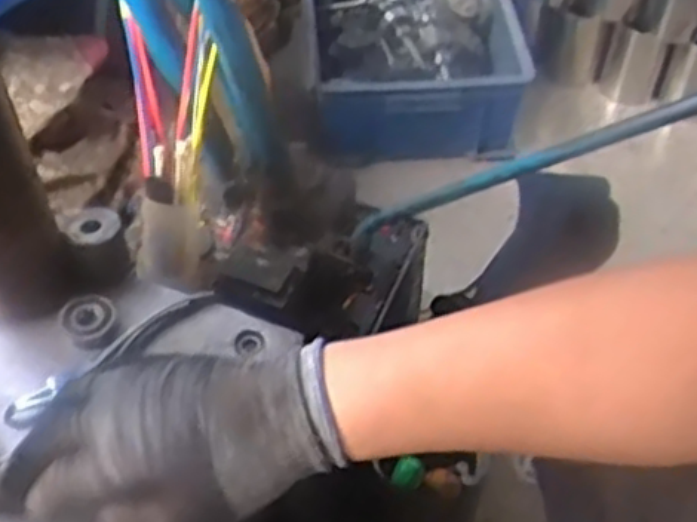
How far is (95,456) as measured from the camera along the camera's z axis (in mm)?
458

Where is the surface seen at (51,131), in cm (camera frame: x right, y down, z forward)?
(-25.0, -10.9, 79.1)

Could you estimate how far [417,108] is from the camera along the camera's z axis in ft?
3.997

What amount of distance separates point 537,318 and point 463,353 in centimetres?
4.1

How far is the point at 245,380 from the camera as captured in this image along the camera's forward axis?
0.475 meters

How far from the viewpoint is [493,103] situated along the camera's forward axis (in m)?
1.202

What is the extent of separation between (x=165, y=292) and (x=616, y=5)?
0.895 meters

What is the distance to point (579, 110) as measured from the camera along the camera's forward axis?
132.7 centimetres

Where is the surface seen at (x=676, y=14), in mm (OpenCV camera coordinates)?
(452, -339, 1263)

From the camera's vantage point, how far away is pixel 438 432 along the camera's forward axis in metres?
0.457

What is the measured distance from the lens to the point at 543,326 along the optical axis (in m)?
0.450

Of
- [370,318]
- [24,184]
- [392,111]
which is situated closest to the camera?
[24,184]

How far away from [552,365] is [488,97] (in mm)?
811

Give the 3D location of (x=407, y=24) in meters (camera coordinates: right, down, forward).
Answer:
(0.081, -0.323, 1.273)

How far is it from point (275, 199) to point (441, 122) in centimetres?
54.0

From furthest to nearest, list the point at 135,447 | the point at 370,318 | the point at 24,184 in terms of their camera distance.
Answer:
1. the point at 370,318
2. the point at 24,184
3. the point at 135,447

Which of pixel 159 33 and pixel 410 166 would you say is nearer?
pixel 159 33

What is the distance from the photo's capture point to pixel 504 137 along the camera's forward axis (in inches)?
48.19

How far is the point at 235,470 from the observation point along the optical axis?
17.84 inches

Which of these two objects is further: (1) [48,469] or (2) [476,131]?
(2) [476,131]

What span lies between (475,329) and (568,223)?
381mm

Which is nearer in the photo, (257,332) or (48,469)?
(48,469)
